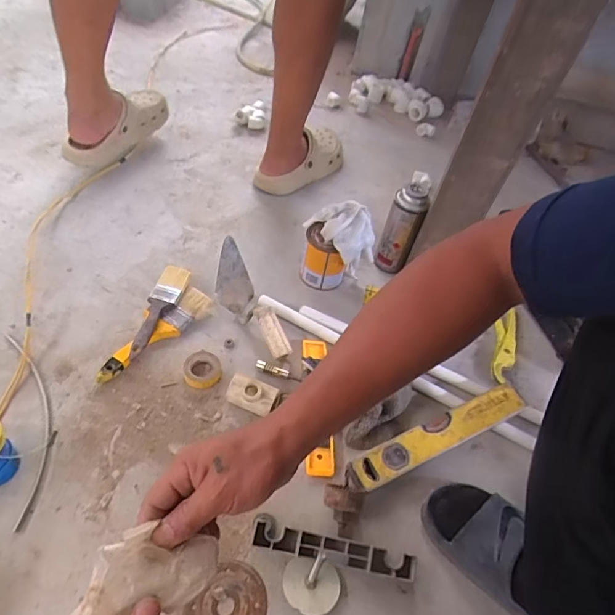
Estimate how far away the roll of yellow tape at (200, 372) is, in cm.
68.3
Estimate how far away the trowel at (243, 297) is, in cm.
75.1
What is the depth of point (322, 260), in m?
0.784
